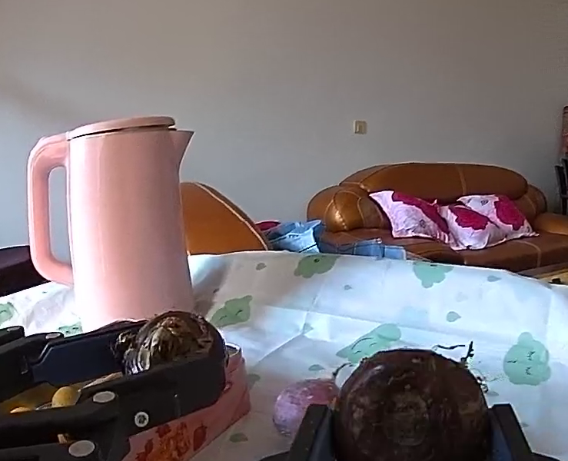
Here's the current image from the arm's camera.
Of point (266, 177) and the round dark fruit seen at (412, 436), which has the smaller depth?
the round dark fruit seen at (412, 436)
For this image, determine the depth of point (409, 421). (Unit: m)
about 0.10 m
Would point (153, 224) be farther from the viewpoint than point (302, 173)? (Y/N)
N
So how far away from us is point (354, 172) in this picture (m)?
about 3.12 m
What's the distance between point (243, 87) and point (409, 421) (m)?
about 2.80 m
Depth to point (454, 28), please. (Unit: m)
about 3.36 m
